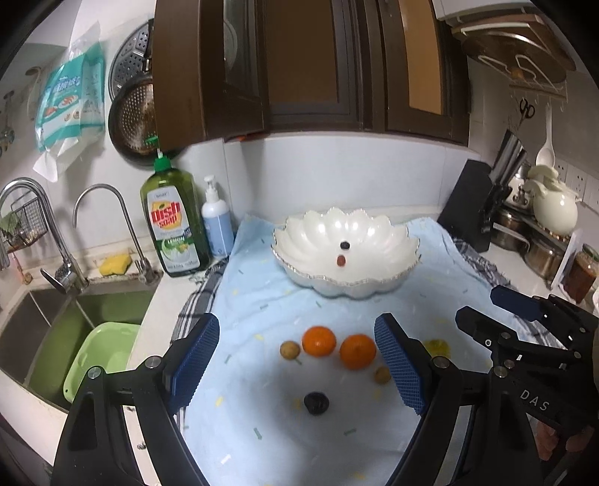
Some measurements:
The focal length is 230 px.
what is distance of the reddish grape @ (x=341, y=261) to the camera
Roughly 44.5 cm.

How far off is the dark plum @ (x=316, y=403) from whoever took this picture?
It's 21.3 cm away.

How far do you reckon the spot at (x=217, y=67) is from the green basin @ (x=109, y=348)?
I get 70.0 cm.

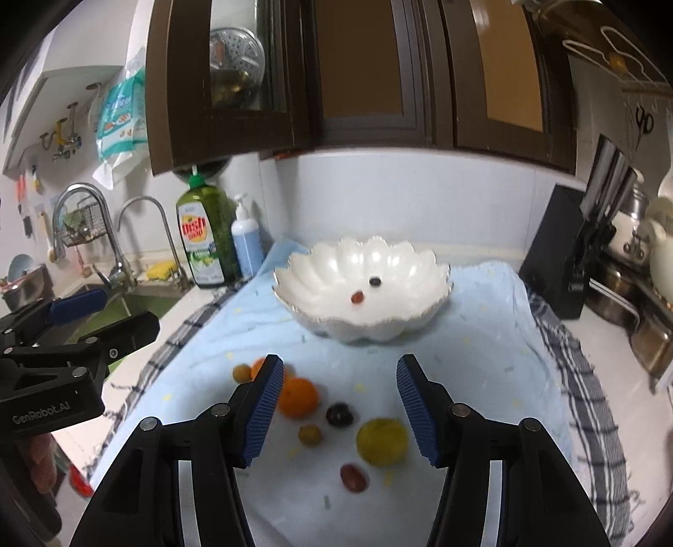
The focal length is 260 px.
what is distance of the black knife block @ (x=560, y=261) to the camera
Roughly 32.3 cm.

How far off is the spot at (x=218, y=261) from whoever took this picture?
It's 49.8 cm away.

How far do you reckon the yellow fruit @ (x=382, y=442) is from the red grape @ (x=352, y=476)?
I get 4.4 cm.

